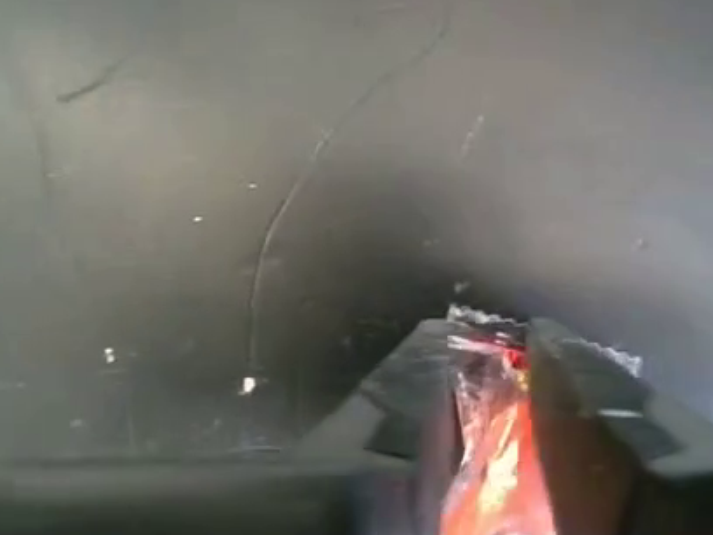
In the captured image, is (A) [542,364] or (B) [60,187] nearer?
(A) [542,364]

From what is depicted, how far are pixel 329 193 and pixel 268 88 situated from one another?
23 millimetres

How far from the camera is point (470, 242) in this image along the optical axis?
0.356ft

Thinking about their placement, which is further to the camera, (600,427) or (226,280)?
(226,280)

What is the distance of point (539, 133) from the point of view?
4.17 inches

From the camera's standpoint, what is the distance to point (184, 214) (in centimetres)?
11.1

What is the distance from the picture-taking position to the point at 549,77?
0.345 feet

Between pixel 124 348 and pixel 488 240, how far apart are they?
0.236 ft

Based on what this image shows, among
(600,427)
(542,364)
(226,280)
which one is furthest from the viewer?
(226,280)

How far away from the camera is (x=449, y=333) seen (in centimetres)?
10.1

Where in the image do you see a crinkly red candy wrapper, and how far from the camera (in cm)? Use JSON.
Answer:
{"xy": [486, 443], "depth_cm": 10.0}

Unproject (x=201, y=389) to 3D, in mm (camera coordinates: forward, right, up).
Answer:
(113, -29, -23)

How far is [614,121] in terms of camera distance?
0.10 m

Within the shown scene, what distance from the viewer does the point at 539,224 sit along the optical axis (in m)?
0.11

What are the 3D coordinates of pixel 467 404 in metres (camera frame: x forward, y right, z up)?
(0.100, 0.020, -0.025)

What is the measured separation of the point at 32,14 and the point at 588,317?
11.9 cm

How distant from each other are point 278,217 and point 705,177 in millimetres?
85

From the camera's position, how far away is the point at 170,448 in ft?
0.38
